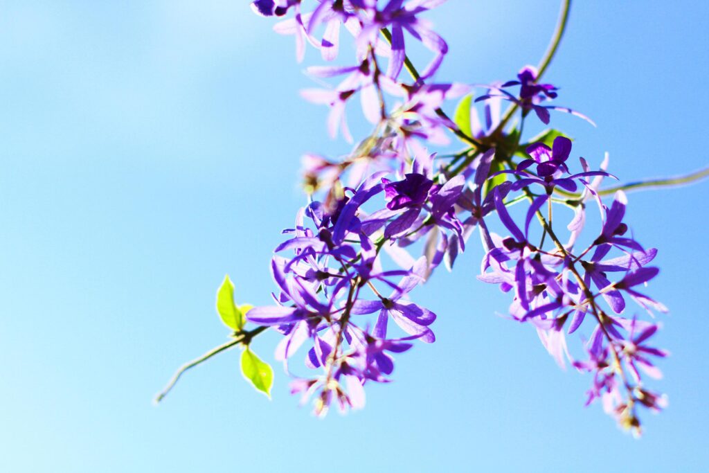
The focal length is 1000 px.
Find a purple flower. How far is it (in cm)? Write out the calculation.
Position in the image: (530, 95)
Endpoints: (488, 86), (594, 123)
Size in pixels = sqrt((594 - 488)**2 + (123 - 86)**2) = 112 px
True size ~ 4.2 cm
Distance from the camera = focal length * true size / size in pixels = 1000 * 4.2 / 112 = 37.5 cm
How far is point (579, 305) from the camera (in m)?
0.335
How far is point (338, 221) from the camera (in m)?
0.328
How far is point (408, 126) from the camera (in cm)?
32.6
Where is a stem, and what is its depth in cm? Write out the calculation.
Position in the image: (207, 356)
Endpoints: (154, 402), (264, 326)
Size in pixels = sqrt((264 - 154)**2 + (402 - 326)**2) = 134 px
True size ~ 5.4 cm
Distance from the camera = focal length * true size / size in pixels = 1000 * 5.4 / 134 = 40.3 cm
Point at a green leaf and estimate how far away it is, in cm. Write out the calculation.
Position in the image: (229, 306)
Endpoints: (224, 276), (236, 331)
Size in pixels = sqrt((236 - 224)**2 + (331 - 276)**2) = 56 px
True size ~ 2.3 cm
Distance from the camera = focal length * true size / size in pixels = 1000 * 2.3 / 56 = 41.1 cm
